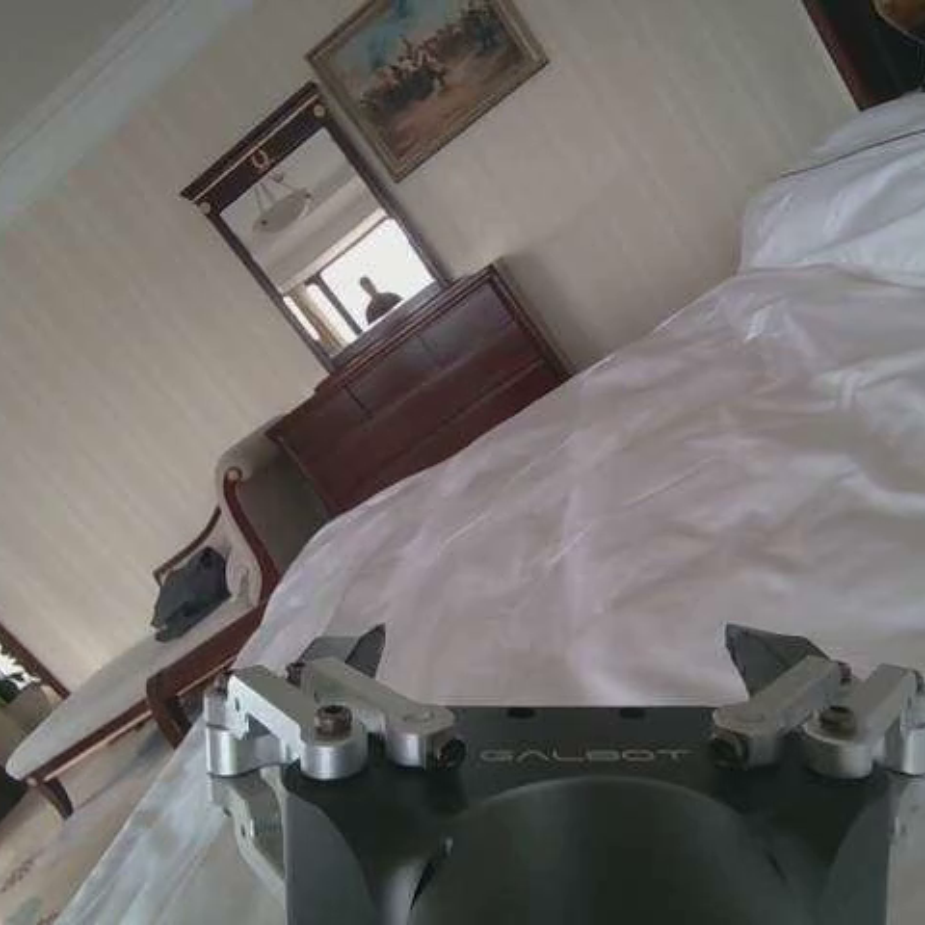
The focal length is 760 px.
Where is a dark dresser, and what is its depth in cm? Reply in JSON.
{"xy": [459, 361], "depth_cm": 294.7}
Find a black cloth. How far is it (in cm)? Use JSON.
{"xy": [193, 588], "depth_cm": 320.4}
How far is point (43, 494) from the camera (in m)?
3.68
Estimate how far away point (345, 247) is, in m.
3.23
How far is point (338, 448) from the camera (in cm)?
306.1
